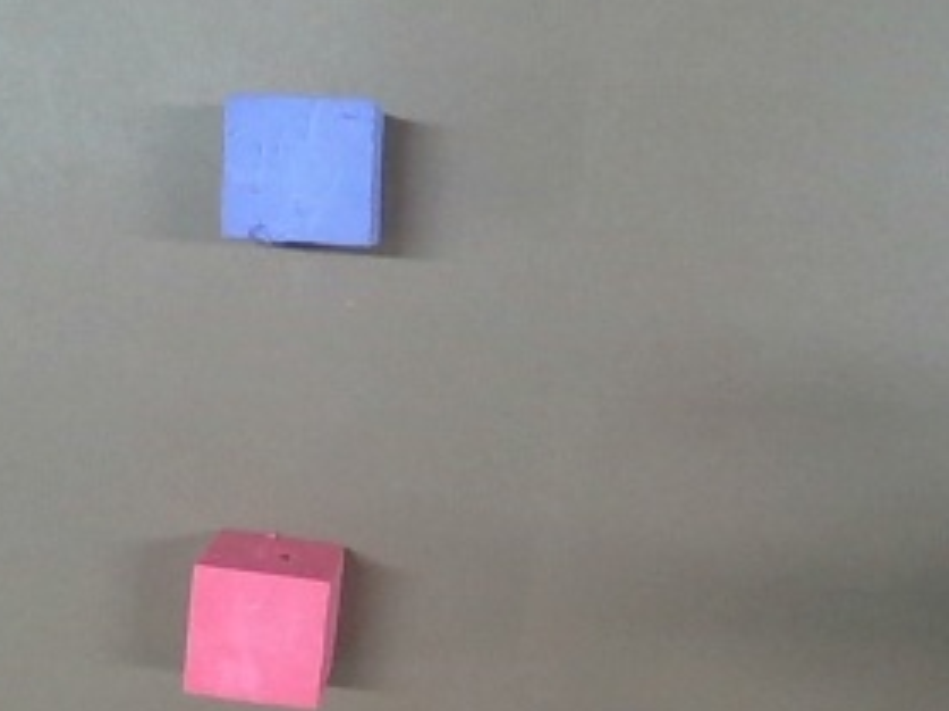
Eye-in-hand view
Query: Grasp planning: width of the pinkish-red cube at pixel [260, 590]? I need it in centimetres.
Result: 6.2 cm, roughly.
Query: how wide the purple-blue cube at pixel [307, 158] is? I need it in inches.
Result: Just about 2.4 in.
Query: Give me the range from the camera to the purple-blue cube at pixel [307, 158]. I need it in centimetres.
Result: It's roughly 53.6 cm from the lens.
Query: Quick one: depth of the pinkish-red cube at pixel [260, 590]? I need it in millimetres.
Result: Estimated at 565 mm.
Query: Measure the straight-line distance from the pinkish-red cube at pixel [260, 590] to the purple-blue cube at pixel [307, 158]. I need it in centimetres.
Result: ~18.3 cm
